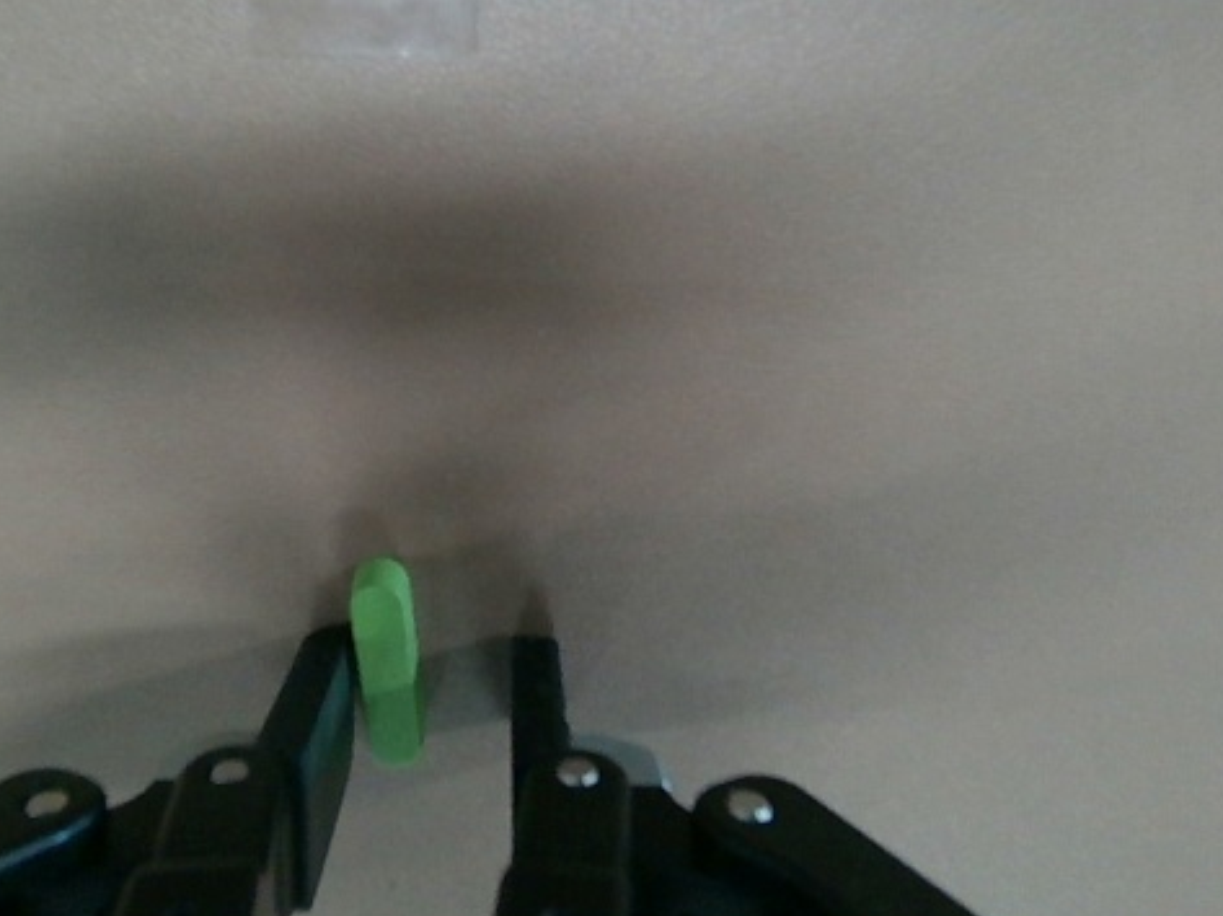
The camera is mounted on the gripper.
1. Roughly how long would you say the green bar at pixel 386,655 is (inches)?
1.3 in
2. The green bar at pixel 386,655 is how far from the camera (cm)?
14.8 cm
